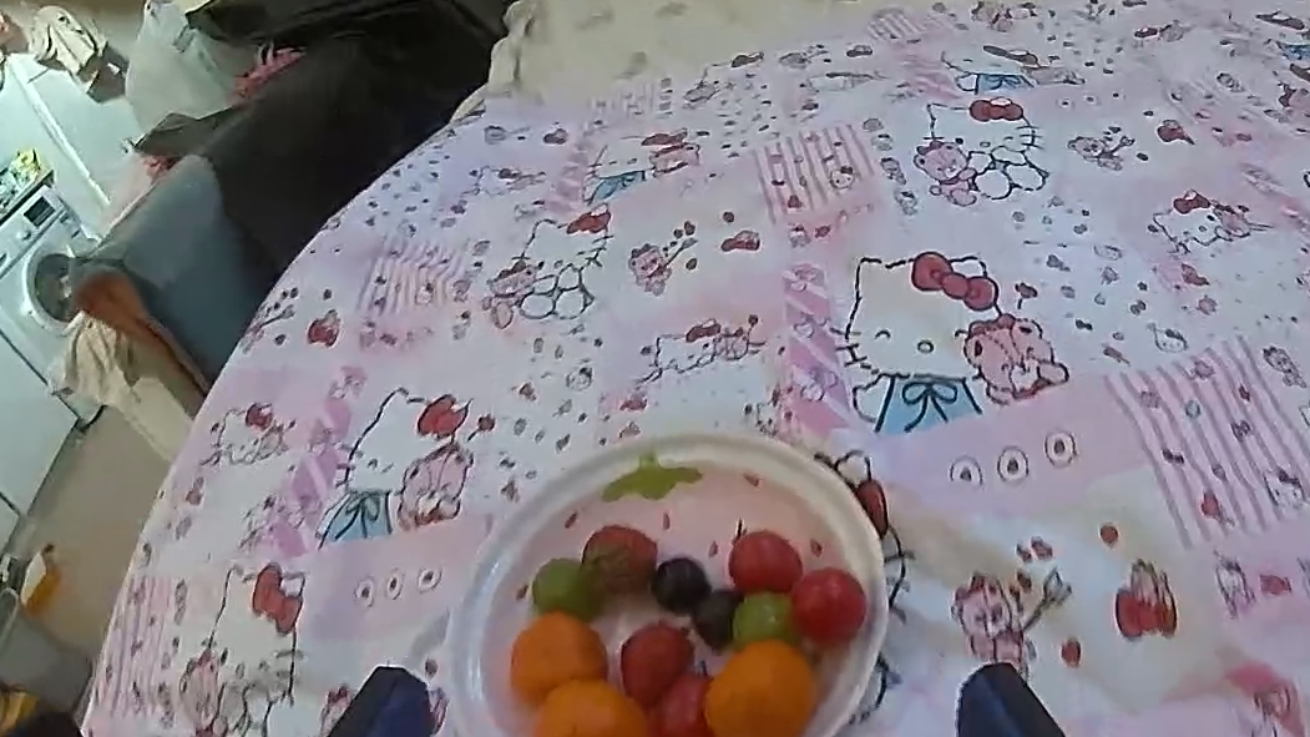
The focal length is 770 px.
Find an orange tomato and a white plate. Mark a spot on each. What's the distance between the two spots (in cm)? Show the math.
Orange tomato: pixel (554, 650), depth ≈ 31.3 cm
White plate: pixel (748, 480), depth ≈ 36.9 cm
Gap in the image plane ≈ 11.0 cm
Depth gap = 36.9 − 31.3 = 5.6 cm
Total distance = √(gap in the image plane² + depth gap²) = √(11.0² + 5.6²) = 12.3 cm
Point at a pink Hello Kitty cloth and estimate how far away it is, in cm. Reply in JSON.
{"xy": [1225, 390], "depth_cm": 29.0}
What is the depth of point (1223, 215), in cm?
36.3
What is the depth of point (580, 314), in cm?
51.2
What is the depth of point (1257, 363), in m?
0.291
